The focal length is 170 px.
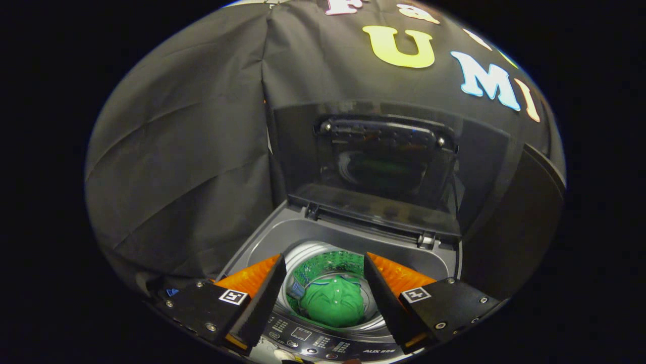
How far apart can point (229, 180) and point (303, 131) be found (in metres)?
0.520

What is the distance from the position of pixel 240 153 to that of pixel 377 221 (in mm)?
590

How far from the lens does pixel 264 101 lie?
0.570 meters

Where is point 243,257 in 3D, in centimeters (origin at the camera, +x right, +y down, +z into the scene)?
(-14.6, 13.6, 23.7)

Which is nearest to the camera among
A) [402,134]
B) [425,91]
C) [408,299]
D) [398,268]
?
[408,299]

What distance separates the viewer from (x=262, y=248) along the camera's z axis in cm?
25.9

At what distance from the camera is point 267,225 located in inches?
11.42

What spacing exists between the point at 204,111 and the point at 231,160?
267 millimetres

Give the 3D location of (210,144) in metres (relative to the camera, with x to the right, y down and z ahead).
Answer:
(-0.442, -0.191, 0.485)

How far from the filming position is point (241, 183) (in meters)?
0.633

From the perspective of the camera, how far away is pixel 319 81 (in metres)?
0.545

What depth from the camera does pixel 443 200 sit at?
19.5 cm

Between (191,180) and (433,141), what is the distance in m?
0.712

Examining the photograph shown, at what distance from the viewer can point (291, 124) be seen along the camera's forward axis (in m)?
0.231

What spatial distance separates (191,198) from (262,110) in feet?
1.662

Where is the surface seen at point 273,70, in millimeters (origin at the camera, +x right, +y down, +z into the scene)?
(-230, -578, 496)

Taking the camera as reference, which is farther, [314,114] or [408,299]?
[314,114]

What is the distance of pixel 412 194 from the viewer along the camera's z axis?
21.3cm

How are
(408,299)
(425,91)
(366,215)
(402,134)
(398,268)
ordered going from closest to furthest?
(408,299), (398,268), (402,134), (366,215), (425,91)

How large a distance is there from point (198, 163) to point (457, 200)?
0.739 m

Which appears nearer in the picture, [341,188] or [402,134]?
[402,134]

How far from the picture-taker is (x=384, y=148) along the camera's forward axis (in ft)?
0.643

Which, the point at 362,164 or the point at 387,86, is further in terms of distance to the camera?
the point at 387,86
